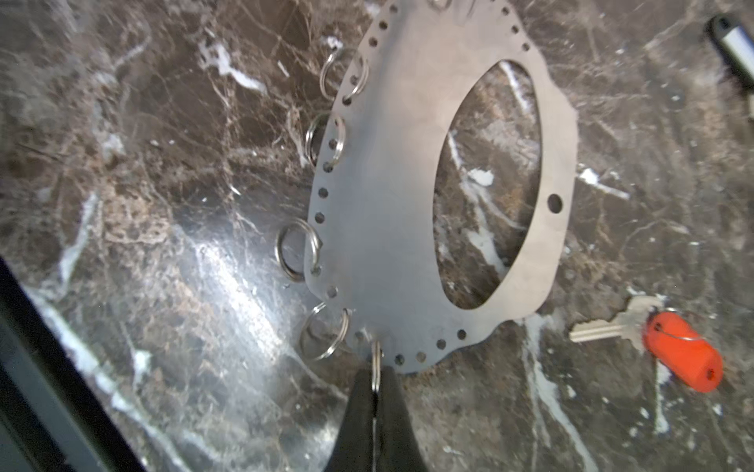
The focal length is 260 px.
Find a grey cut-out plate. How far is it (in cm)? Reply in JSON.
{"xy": [436, 50], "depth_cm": 12.5}
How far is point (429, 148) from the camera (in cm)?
12.2
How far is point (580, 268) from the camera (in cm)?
13.0
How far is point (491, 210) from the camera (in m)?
0.125
